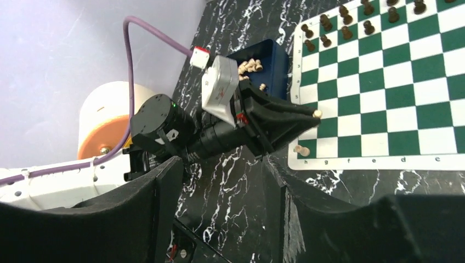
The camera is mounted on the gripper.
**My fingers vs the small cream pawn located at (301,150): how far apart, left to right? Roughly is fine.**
13 cm right

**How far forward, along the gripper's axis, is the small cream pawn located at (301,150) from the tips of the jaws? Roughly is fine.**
16 cm

